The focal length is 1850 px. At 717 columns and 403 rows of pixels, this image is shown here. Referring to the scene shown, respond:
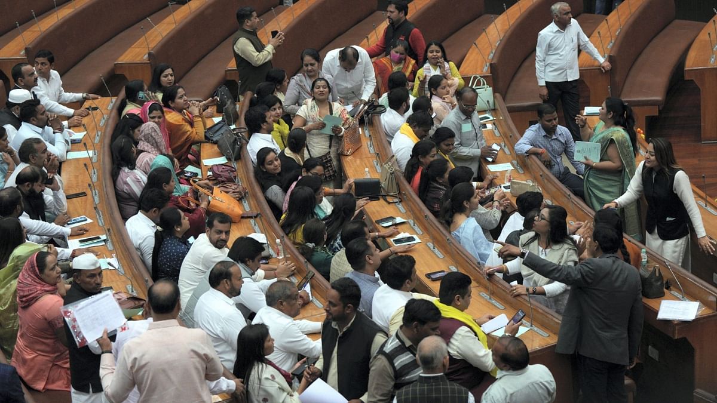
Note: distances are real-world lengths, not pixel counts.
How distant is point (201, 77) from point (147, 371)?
421 inches

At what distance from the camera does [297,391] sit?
24.7ft

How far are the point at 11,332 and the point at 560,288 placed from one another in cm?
263

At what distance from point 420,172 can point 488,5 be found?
467 inches

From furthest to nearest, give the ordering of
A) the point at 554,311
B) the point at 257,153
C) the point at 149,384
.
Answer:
1. the point at 257,153
2. the point at 554,311
3. the point at 149,384

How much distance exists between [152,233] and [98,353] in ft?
9.29

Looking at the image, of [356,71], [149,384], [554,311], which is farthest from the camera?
[356,71]

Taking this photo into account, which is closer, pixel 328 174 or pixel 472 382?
pixel 472 382

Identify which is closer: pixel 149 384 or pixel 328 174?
pixel 149 384

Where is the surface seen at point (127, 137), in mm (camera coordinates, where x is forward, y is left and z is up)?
(11625, 1452, 402)

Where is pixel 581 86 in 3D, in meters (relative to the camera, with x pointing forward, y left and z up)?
(18.25, -2.20, 1.13)

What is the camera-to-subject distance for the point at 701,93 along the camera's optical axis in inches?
647

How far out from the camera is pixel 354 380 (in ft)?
23.8

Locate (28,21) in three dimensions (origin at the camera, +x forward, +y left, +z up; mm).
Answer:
(18453, 3296, 1795)

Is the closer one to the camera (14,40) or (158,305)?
(158,305)

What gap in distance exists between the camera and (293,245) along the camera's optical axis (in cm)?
1027

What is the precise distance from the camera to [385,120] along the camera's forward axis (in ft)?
44.0

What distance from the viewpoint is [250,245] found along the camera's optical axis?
28.7 feet

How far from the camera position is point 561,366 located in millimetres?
8641

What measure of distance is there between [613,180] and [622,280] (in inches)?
149

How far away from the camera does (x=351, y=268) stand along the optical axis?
9.12m

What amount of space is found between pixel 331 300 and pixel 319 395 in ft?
1.27

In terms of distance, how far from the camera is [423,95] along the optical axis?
14.4 metres
